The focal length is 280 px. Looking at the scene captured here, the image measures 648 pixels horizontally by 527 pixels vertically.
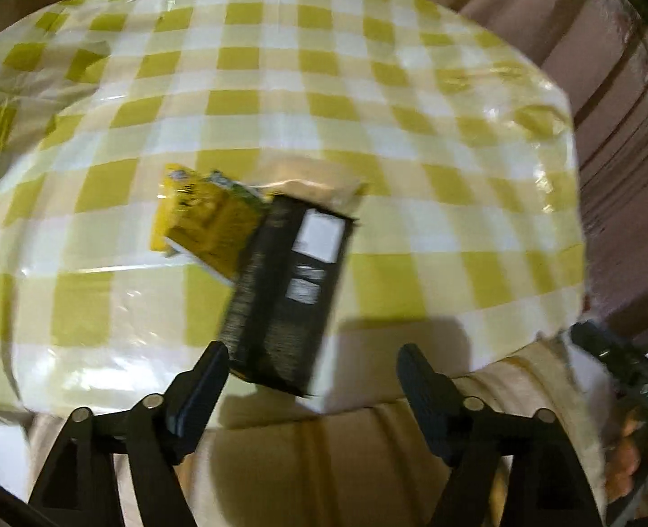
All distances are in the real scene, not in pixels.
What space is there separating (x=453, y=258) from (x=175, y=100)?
0.33m

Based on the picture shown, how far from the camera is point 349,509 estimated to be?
84mm

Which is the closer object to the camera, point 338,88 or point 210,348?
point 210,348

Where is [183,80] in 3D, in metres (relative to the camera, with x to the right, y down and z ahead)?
(-0.170, -0.229, 0.256)

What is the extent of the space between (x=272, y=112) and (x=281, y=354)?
23.7 centimetres

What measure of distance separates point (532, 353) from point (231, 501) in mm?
248

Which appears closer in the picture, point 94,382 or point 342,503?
point 342,503

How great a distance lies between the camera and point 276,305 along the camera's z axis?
159 millimetres

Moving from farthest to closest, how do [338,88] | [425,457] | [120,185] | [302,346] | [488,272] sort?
[338,88] → [488,272] → [120,185] → [302,346] → [425,457]

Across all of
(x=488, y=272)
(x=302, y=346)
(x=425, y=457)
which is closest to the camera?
(x=425, y=457)

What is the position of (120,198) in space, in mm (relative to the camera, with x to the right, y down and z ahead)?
(-164, -54, 177)

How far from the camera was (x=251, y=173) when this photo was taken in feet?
0.70

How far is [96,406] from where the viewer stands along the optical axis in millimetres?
115

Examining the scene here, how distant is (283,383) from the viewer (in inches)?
5.59

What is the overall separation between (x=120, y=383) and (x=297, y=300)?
128mm

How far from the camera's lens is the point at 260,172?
0.688ft

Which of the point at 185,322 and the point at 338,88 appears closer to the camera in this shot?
the point at 185,322

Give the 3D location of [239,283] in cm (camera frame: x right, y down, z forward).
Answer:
(-5.1, 1.2, 16.2)

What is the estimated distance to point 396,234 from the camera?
0.732ft

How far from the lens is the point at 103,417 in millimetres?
56

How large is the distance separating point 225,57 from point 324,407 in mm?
411

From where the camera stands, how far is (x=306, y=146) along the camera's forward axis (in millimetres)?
244

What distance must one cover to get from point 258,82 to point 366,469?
37.4cm
